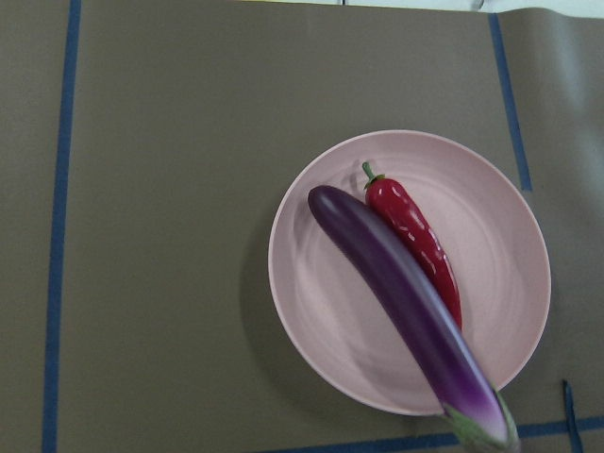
Query: how far is it the spot at (575, 82) to the spot at (112, 235)
[cm]
Result: 46.8cm.
Query: how far is it the spot at (340, 228) to the spot at (269, 323)
[cm]
Result: 9.5cm.
Query: how far is it the spot at (465, 335) to the spot at (376, 105)
[cm]
Result: 22.0cm.
Query: Are the camera and the spot at (376, 105) less than 50cm apart? Write 1 for yes and 0 for no.
Result: 1
Query: depth from camera for the spot at (340, 228)
[cm]
Result: 33.1cm.
